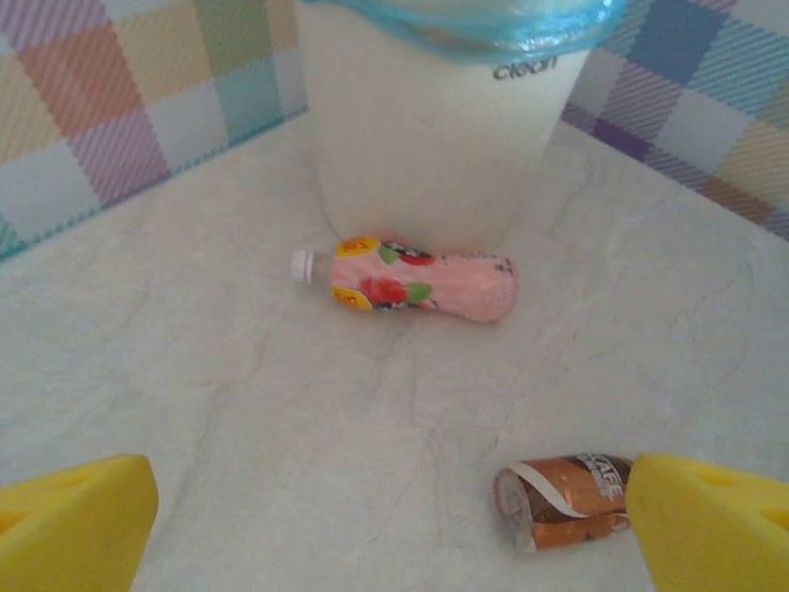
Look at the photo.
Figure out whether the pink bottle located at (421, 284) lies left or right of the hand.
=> right
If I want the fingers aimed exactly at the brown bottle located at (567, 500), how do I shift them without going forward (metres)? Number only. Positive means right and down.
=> [0.120, 0.190]
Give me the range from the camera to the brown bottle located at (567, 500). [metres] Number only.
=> 0.321
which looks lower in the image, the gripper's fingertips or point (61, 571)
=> point (61, 571)
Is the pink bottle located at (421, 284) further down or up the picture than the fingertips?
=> up
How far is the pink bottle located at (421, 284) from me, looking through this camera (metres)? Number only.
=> 0.435
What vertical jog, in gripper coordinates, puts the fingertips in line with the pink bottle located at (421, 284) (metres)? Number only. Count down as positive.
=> 0.108
